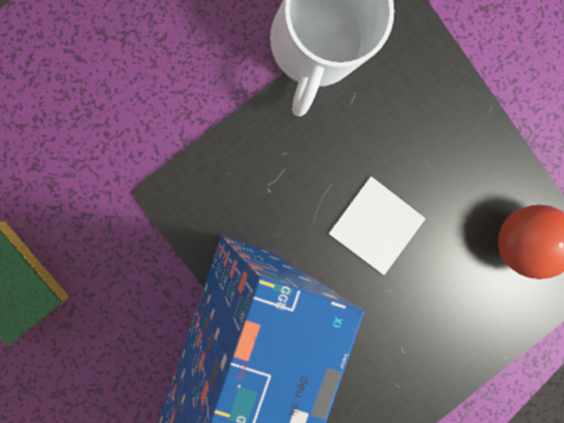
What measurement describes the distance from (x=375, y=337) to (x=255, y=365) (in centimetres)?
32.7

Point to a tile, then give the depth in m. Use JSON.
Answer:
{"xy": [377, 225], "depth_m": 0.574}

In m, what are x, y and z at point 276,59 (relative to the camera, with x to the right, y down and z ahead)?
(-0.005, -0.135, 0.555)

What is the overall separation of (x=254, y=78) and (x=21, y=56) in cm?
20.3

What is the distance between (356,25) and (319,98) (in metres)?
0.073

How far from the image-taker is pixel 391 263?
1.893ft

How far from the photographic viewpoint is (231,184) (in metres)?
0.556

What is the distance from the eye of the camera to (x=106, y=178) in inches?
21.29

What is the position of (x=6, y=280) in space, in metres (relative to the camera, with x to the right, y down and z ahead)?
(-0.227, 0.057, 0.495)

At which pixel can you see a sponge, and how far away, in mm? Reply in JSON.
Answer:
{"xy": [2, 281], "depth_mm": 495}

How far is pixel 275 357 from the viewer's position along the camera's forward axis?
273mm

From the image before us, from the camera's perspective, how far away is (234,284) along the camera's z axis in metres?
0.348

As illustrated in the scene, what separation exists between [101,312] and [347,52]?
32.1 cm

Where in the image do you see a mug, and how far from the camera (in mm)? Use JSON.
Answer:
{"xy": [329, 23], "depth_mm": 562}

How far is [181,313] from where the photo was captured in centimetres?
55.4

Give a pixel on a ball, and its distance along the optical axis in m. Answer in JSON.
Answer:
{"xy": [539, 242], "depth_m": 0.535}

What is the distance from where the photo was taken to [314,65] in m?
0.492

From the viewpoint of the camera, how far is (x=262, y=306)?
0.271 m
